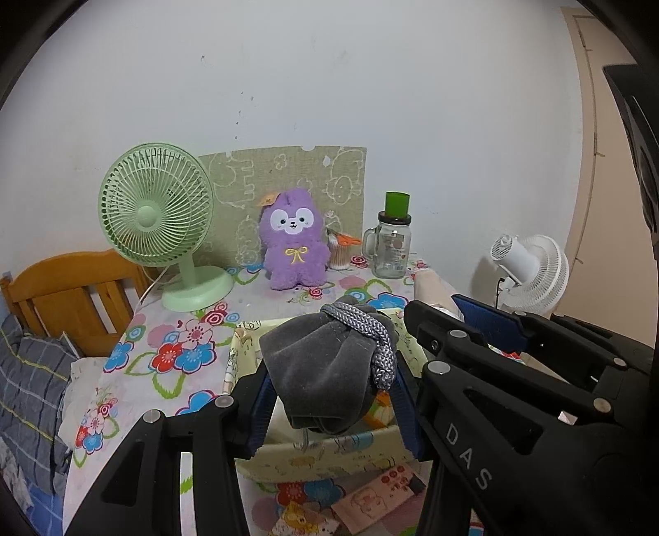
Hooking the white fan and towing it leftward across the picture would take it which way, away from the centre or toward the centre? Toward the centre.
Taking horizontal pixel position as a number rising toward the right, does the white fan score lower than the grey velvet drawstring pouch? No.
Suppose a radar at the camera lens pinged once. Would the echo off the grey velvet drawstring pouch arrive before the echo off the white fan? Yes.
